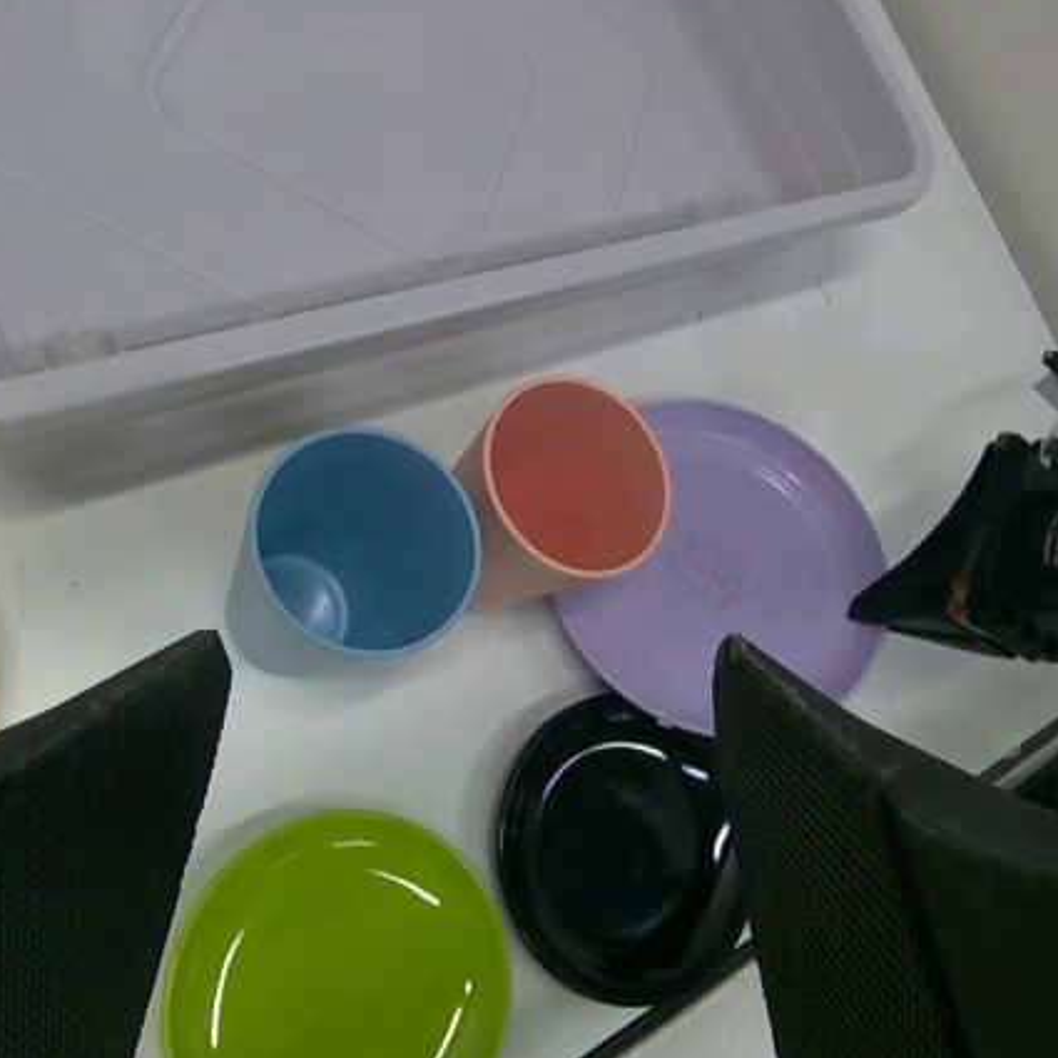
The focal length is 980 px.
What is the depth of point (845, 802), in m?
0.089
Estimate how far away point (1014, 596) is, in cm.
46.1
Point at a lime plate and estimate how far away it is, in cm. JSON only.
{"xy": [339, 992], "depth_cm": 41.7}
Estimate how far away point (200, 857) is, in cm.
41.5
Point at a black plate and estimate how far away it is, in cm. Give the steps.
Pixel: (616, 860)
Endpoints: (584, 700), (643, 1004)
Size in the image = sqrt((643 - 584)^2 + (1004 - 700)^2) = 310 px
Real size: about 14.8 cm
Distance = focal length * real size / size in the image = 980 * 14.8 / 310 = 46.8 cm
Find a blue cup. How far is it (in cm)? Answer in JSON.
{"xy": [362, 541], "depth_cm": 43.2}
